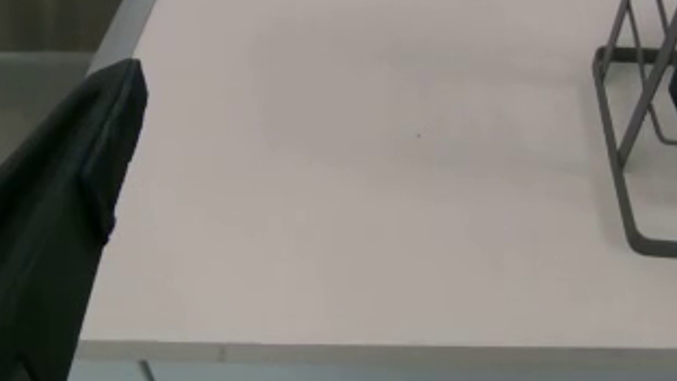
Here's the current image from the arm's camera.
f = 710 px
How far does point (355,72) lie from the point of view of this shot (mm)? 430 mm
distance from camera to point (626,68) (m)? 0.420 m
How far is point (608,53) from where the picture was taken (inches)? 16.4 in
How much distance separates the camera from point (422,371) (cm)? 34.1 cm
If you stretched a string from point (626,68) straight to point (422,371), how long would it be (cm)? 22.3 cm
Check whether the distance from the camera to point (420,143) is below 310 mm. nope
